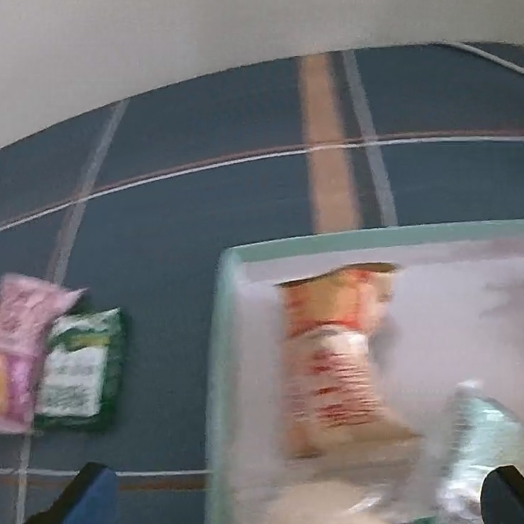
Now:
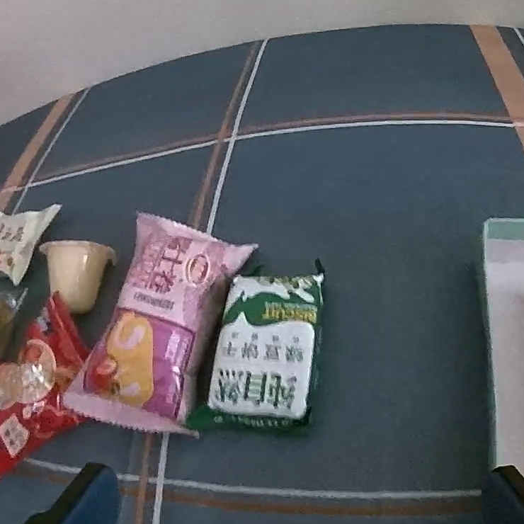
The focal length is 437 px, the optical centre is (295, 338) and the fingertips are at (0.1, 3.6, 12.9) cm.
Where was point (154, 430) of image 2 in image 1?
[17, 433]
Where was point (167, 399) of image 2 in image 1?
[17, 409]
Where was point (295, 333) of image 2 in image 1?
[92, 355]
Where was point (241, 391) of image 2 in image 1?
[54, 400]
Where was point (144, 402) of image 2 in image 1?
[5, 412]
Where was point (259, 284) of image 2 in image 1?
[72, 321]
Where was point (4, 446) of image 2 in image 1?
out of view
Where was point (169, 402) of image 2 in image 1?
[19, 411]
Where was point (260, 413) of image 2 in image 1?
[66, 415]
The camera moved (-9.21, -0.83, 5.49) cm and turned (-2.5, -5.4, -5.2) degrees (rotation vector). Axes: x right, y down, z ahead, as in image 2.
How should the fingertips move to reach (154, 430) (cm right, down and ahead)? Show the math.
In image 1: (17, 433)
Lens distortion: too large to triangulate
Depth ≈ 18.1 cm
Right of the camera ≈ -6.2 cm
Down from the camera ≈ 4.1 cm
From the fingertips = (right, down, depth) − fingertips = (-6.2, 4.1, 18.1) − (0.1, 3.6, 12.9) = (-6.3, 0.5, 5.2) cm
Would closing now pinch that exact spot? no
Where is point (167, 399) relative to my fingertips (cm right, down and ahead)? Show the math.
In image 1: (17, 409)
Lens distortion: too large to triangulate
Depth ≈ 18.0 cm
Right of the camera ≈ -5.5 cm
Down from the camera ≈ 2.6 cm
From the fingertips = (right, down, depth) − fingertips = (-5.5, 2.6, 18.0) − (0.1, 3.6, 12.9) = (-5.6, -1.0, 5.1) cm
Would closing now pinch that exact spot? no
